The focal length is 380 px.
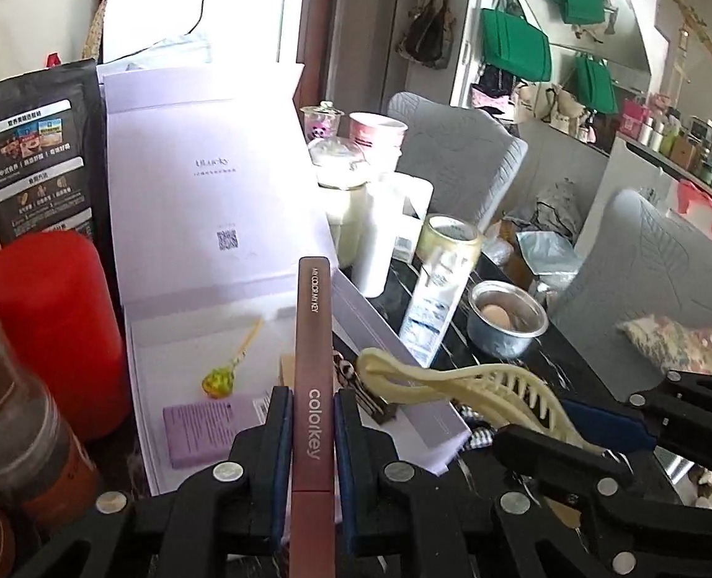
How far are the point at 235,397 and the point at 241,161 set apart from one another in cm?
24.4

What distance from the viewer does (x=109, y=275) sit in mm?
319

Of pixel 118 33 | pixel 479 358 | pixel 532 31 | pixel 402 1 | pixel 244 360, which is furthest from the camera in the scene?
pixel 402 1

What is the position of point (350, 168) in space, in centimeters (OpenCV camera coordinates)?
(-0.4, -13.7, 41.7)

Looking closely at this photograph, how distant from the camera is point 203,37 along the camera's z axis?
0.431 metres

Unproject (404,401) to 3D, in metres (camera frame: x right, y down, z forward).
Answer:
(0.017, 0.038, 0.125)

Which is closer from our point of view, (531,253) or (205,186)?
(205,186)

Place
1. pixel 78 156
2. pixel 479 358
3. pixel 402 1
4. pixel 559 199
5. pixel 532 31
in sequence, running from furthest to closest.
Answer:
pixel 402 1 → pixel 559 199 → pixel 532 31 → pixel 479 358 → pixel 78 156

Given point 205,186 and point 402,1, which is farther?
point 402,1

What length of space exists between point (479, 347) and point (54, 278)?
41.0 centimetres

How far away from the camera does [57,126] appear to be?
223 mm

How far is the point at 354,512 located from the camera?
0.237 feet

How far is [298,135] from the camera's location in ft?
1.370

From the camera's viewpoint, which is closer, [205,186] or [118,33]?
[205,186]

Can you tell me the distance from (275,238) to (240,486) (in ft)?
1.061

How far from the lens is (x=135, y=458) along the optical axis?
24.2 centimetres

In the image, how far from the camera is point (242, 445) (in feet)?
0.296

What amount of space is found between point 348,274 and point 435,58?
197.1 centimetres

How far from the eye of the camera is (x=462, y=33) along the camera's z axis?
160.5 centimetres

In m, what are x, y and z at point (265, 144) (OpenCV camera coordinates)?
(-0.097, -0.163, 0.396)

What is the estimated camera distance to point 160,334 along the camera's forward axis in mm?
332

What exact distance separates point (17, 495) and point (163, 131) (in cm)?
36.6

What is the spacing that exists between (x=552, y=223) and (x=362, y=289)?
1.803m
